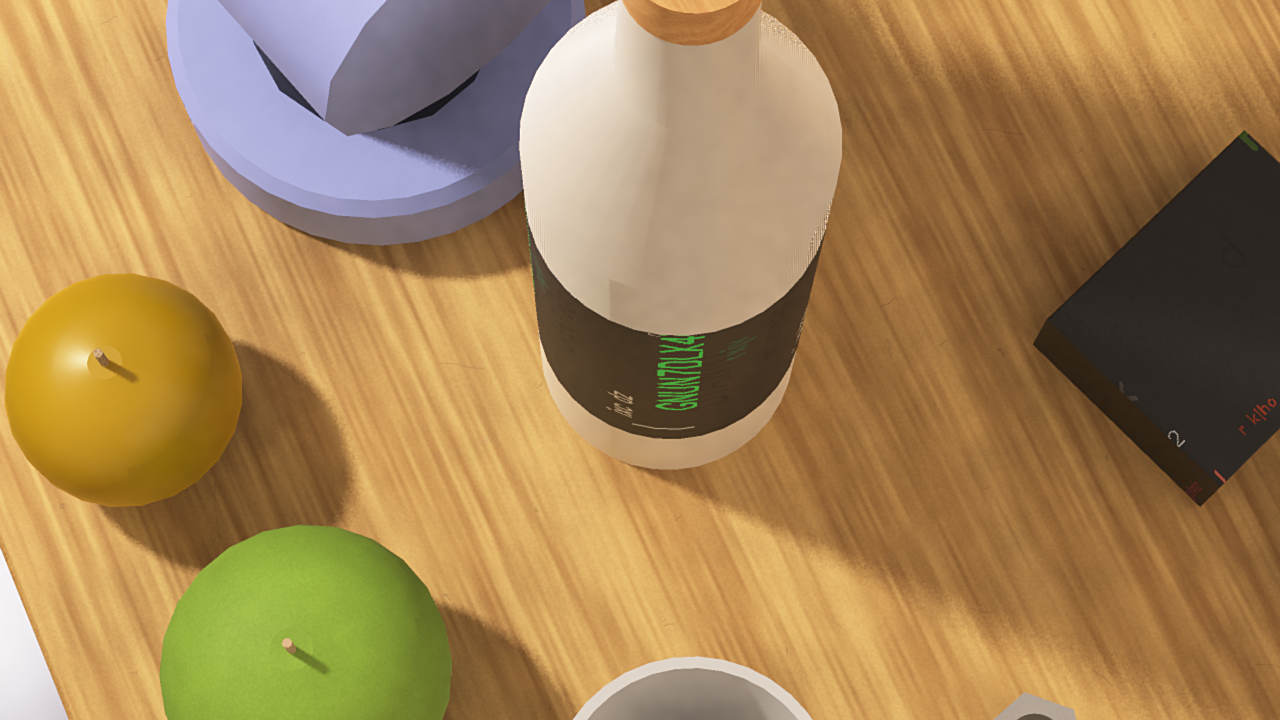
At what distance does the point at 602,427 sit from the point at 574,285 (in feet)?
0.422

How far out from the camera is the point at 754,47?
570mm

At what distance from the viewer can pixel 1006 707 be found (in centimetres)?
79.7

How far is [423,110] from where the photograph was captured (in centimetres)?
79.9

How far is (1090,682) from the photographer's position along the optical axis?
2.622 ft

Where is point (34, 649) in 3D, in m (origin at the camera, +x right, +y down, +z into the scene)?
(-0.327, 0.156, 1.480)

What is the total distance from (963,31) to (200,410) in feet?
0.871

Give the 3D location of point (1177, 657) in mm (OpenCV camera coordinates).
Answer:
(157, 87, 801)

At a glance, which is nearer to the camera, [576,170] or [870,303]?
[576,170]

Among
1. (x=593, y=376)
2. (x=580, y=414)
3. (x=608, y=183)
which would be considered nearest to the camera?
(x=608, y=183)

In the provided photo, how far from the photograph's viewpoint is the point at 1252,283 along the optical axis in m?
0.800

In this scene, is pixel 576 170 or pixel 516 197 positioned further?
pixel 516 197

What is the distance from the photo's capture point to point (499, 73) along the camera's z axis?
809 millimetres

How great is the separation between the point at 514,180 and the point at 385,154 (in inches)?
1.60

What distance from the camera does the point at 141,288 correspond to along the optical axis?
77.3 centimetres

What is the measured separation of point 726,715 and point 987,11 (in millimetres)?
245

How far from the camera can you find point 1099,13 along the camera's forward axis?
0.853m
